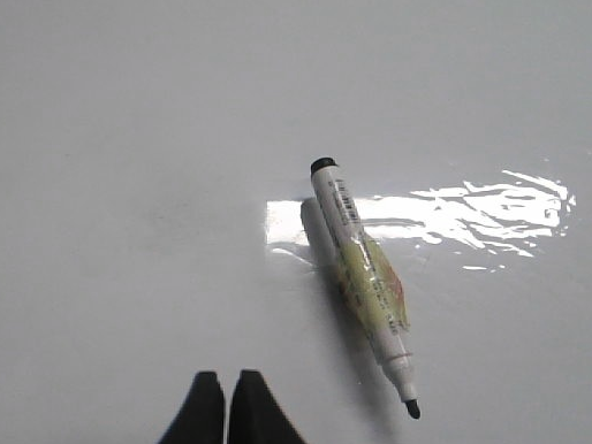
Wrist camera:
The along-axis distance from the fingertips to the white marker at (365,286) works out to 14 cm.
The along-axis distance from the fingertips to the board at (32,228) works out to 19 cm.
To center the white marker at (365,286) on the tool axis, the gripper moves 7 cm right and 4 cm down.
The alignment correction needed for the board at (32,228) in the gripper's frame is 10 cm left and 2 cm down.
